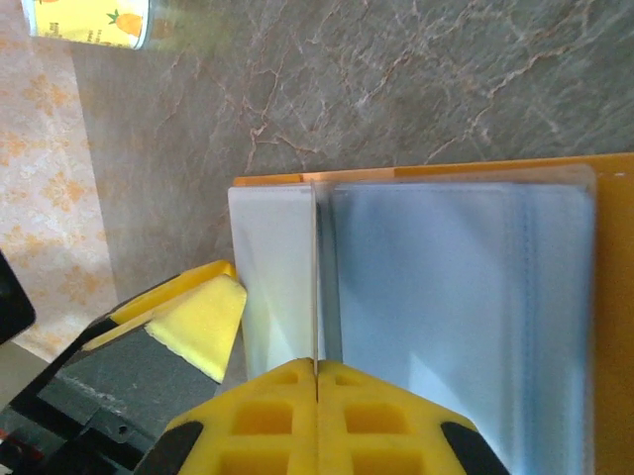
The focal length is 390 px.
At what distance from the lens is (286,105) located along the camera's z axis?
0.14 meters

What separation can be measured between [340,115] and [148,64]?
20.6 cm

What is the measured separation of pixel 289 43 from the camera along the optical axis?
136mm

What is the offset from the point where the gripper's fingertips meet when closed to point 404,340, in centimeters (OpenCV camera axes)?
(2.2, -0.6, 1.2)

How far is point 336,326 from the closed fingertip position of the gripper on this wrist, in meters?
0.04

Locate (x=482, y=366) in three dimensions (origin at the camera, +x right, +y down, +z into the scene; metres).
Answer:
(0.037, 0.030, 0.088)

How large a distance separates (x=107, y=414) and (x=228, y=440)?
0.11 meters

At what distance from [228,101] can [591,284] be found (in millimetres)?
159

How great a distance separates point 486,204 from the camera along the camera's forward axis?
8.2cm

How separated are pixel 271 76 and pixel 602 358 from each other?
134 mm

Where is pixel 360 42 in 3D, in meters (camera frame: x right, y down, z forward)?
(0.011, -0.055, 0.110)

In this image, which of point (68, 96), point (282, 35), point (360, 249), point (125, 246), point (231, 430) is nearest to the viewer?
point (231, 430)

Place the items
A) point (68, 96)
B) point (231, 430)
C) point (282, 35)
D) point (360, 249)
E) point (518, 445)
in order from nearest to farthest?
point (231, 430) → point (518, 445) → point (360, 249) → point (282, 35) → point (68, 96)

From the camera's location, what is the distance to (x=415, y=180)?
99 mm

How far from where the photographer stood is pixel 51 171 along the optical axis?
1.838 feet

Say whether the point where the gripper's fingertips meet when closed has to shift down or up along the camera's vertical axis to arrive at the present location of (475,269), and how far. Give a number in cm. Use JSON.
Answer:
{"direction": "up", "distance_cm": 2.7}

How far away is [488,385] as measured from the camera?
8.7cm

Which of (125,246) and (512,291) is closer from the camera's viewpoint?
(512,291)

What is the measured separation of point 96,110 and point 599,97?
1.601ft

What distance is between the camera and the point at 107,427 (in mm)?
144

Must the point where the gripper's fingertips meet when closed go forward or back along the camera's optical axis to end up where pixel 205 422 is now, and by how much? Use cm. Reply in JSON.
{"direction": "back", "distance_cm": 3.0}

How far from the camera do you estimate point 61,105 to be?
0.57 m

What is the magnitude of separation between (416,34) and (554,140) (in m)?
0.04

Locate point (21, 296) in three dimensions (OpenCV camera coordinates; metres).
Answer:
(-0.138, 0.029, 0.177)

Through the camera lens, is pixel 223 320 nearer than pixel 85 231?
Yes

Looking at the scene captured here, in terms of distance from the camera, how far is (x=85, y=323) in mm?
574

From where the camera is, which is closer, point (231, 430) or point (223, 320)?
point (231, 430)
